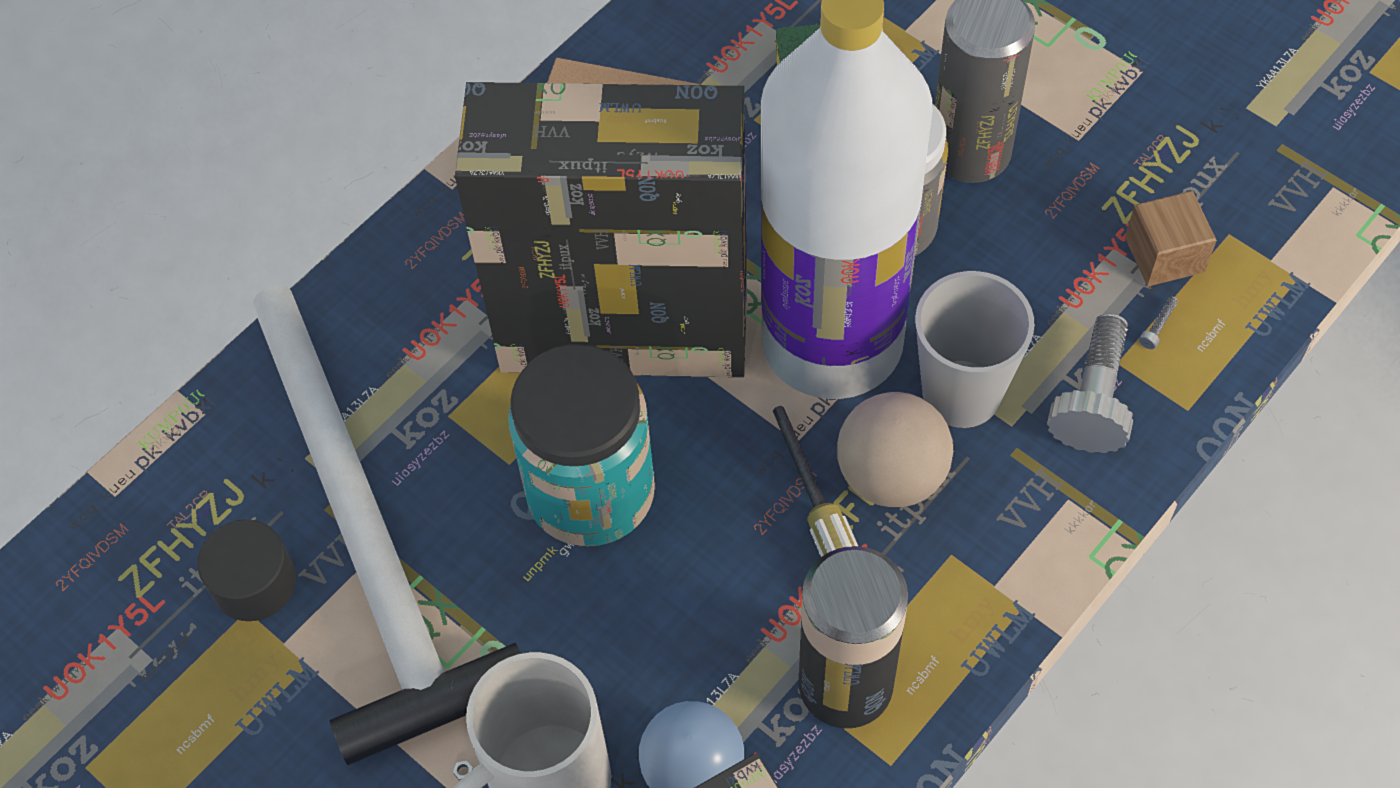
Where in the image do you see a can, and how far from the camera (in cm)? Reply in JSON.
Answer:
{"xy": [983, 84], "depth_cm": 117.1}

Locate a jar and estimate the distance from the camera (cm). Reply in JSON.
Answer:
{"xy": [582, 444], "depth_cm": 104.9}

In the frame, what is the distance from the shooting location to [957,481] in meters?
1.161

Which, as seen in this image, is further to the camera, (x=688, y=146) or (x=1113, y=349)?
(x=1113, y=349)

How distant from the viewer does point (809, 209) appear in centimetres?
102.1

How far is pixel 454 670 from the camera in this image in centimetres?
108.7

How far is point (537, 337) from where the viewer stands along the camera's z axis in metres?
1.166

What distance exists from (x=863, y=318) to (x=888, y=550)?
13.8 centimetres

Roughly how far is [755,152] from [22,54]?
1214mm

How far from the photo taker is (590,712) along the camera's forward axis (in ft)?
3.365

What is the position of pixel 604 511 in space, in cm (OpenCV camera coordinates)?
(-5.4, 6.6, 110.4)

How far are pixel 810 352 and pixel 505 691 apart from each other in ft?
0.896

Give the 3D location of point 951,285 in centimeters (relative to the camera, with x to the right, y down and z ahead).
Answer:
(14.5, -6.3, 113.4)

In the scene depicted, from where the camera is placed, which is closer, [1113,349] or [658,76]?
[1113,349]

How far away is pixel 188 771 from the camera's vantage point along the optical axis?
1087 mm

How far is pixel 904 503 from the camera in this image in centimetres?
112.1

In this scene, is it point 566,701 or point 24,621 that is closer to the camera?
point 566,701

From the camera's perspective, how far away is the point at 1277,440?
190.2 centimetres

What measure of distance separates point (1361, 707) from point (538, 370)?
40.16 inches
